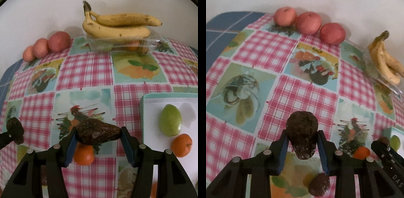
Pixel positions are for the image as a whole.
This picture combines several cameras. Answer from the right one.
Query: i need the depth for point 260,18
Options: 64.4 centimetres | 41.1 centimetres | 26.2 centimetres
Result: 26.2 centimetres
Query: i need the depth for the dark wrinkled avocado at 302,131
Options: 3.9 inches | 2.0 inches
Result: 3.9 inches
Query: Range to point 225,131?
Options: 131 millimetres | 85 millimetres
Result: 131 millimetres
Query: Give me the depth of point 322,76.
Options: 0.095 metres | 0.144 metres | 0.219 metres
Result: 0.219 metres
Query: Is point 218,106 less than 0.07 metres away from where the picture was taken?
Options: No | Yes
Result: No
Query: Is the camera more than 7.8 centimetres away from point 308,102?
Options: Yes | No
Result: Yes
